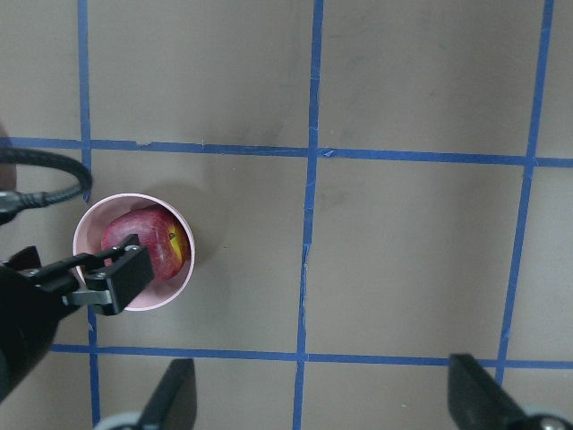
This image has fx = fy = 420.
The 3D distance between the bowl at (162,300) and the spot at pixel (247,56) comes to 10.4 inches.
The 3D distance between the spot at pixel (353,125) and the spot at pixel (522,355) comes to 13.2 inches.
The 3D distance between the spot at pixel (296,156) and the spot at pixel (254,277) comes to 5.6 inches.
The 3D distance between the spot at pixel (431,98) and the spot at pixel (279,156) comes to 6.7 inches.
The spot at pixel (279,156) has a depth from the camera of 17.6 inches.
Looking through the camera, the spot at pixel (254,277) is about 18.5 inches away.
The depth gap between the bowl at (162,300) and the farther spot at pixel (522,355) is 2.8 inches.
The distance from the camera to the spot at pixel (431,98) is 17.2 inches.
